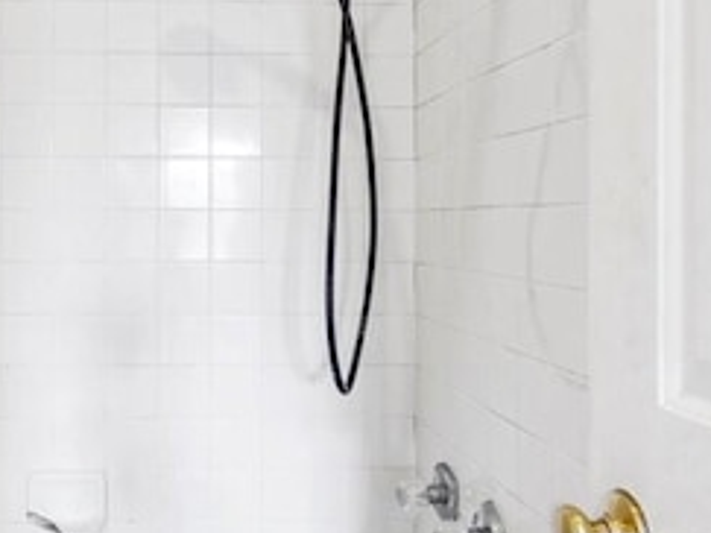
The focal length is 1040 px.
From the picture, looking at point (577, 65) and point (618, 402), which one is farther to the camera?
point (577, 65)

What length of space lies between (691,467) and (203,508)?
4.37ft

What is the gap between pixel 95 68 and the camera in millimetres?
1847

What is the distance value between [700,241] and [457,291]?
3.25 ft

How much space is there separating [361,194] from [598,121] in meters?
1.14

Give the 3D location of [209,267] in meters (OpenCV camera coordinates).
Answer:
(-0.27, 0.00, 1.90)

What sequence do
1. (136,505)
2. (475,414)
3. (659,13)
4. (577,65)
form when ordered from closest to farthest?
(659,13) → (577,65) → (475,414) → (136,505)

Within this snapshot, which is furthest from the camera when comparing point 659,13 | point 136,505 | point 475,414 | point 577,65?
point 136,505

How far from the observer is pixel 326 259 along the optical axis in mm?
1876

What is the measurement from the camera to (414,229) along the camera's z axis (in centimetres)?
196

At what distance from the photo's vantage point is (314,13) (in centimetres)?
192

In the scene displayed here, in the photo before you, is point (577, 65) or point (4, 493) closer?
point (577, 65)

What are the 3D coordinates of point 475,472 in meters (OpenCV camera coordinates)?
(0.17, 0.30, 1.58)

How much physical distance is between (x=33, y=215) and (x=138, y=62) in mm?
339

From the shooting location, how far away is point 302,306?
193cm

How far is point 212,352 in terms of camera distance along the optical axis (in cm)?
190

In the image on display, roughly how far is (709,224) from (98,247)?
1.37 m

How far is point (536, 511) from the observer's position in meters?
1.34

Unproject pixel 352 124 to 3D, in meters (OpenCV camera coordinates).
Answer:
(-0.01, -0.26, 1.93)

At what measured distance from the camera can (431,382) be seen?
1.86 m

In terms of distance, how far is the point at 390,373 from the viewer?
1.96 meters

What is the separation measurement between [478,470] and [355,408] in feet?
1.38

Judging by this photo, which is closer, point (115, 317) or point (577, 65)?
point (577, 65)
